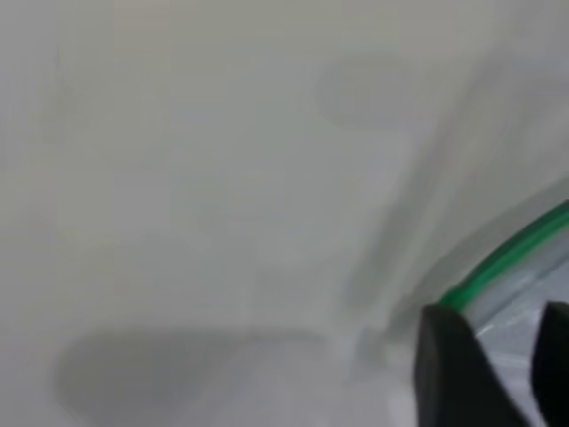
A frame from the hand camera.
[INFO] viewer distance to point (21, 409): 0.18 metres
[INFO] viewer distance to point (119, 414): 0.18 metres
[INFO] point-to-point distance point (21, 409)–point (119, 414): 0.03 metres
